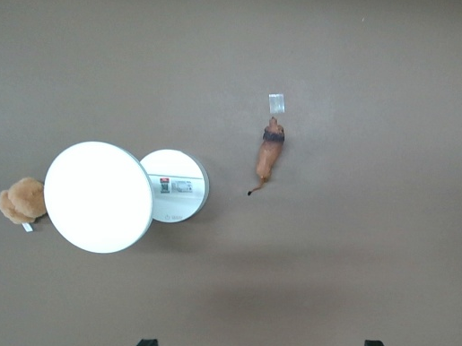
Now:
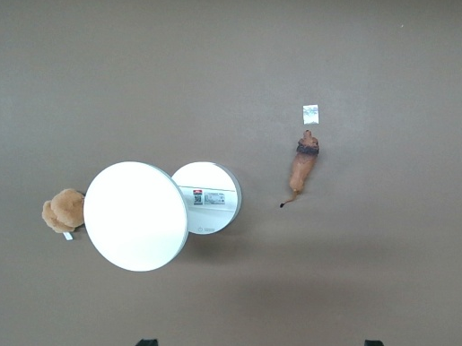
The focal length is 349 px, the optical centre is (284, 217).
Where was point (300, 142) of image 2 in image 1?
[266, 129]
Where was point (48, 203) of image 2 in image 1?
[5, 192]
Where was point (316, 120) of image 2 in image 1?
[282, 109]
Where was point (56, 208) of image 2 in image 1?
[13, 197]
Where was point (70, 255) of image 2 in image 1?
[30, 248]
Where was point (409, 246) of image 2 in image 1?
[373, 231]
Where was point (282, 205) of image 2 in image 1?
[249, 193]
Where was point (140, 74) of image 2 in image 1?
[103, 61]
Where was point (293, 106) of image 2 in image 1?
[259, 95]
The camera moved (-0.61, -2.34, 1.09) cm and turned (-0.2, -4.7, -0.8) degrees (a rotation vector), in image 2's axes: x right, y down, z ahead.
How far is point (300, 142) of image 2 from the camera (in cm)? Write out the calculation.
Same point in image 1: (266, 129)
Lens distortion: small
With the camera's turn undone = (266, 129) rotated by (0.2, 4.7, 0.8) degrees = (296, 128)
Shift in y = 128 - 142 = -14 px
Pixels from centre = 128 - 217 = -89 px
Depth = (focal length * move down - pixels from centre * move ahead) / shift = (349 * (-2.34) - (-89) * 1.09) / (-14) = (-816.66 - (-97.01)) / (-14) = -719.65 / (-14) = 51.4 cm
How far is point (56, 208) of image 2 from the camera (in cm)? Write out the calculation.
Same point in image 1: (13, 197)
Lens distortion: small
With the camera's turn undone = (13, 197) rotated by (0.2, 4.7, 0.8) degrees = (56, 194)
Shift in y = 194 - 208 = -14 px
Pixels from centre = 194 - 217 = -23 px
Depth = (focal length * move down - pixels from centre * move ahead) / shift = (349 * (-2.34) - (-23) * 1.09) / (-14) = (-816.66 - (-25.07)) / (-14) = -791.59 / (-14) = 56.5 cm
